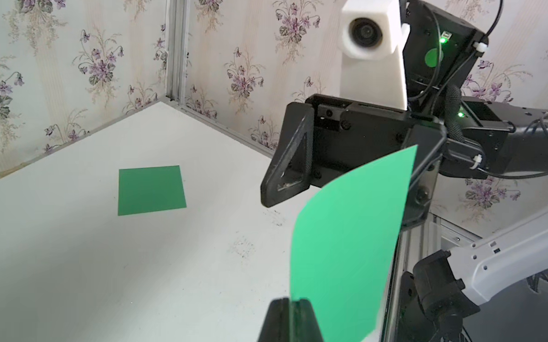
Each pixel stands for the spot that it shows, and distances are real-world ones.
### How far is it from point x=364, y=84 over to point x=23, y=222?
Approximately 58.4 cm

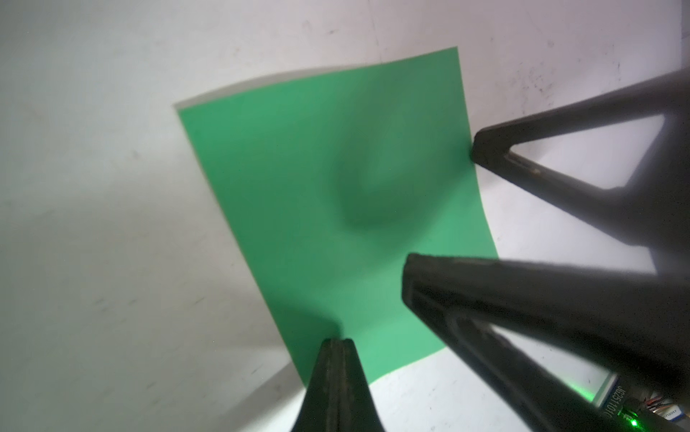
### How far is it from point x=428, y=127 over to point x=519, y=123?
Approximately 3.6 cm

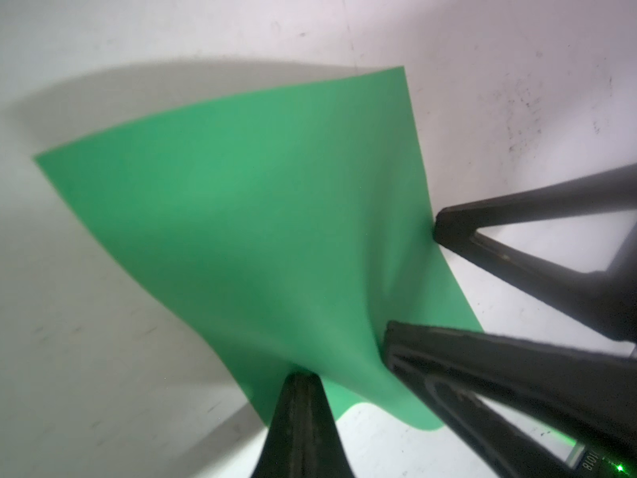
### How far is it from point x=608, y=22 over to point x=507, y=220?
Approximately 19.2 cm

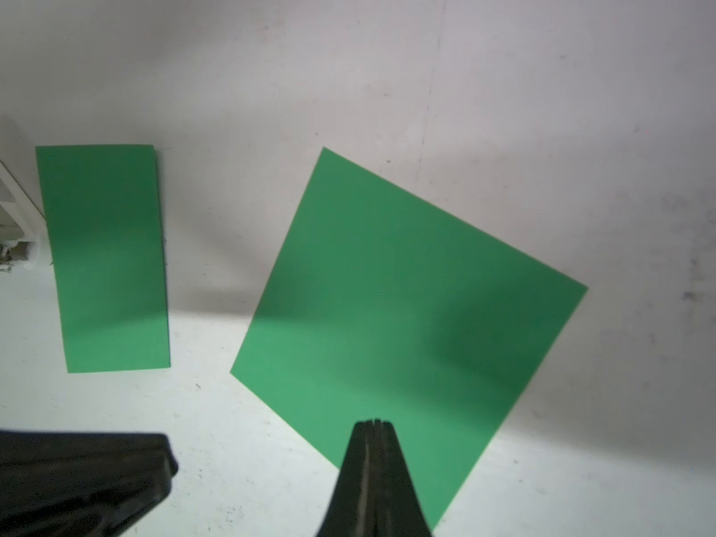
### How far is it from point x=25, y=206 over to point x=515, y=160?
Approximately 30.3 cm

